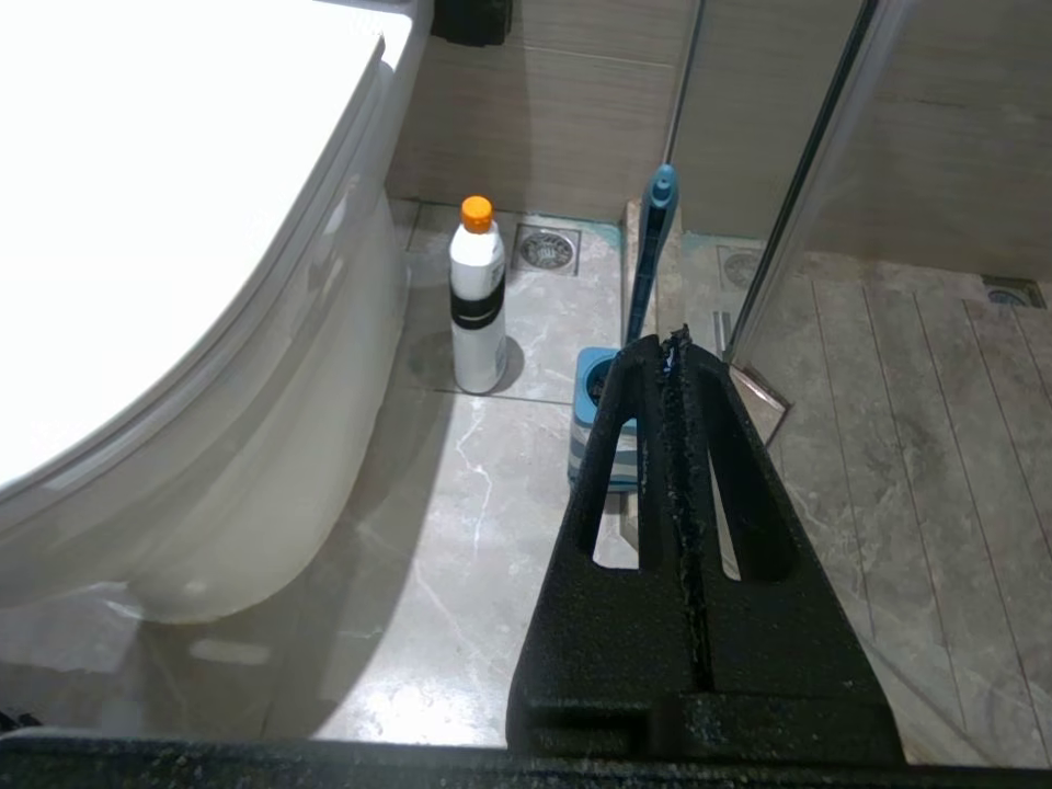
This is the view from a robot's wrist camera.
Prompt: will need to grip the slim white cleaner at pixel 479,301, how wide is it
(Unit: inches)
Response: 2.5 inches.

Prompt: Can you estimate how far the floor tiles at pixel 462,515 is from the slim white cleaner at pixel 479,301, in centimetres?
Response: 24.5 centimetres.

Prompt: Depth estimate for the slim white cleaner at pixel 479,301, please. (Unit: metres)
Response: 0.785 metres.

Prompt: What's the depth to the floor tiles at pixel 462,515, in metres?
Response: 0.814 metres.

